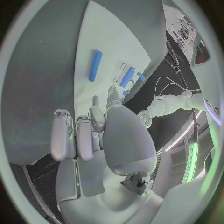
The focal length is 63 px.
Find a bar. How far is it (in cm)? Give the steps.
Position in the image: (96, 64)
Endpoints: (91, 81), (99, 50)
Apparent size = √((99 - 91)² + (81 - 50)²) = 32 px
True size ≈ 5.0 cm
Depth = focal length × true size / apparent size = 63 × 5.0 / 32 = 9.8 cm
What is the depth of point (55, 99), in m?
0.105
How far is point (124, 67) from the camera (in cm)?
15.8
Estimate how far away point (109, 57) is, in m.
0.119
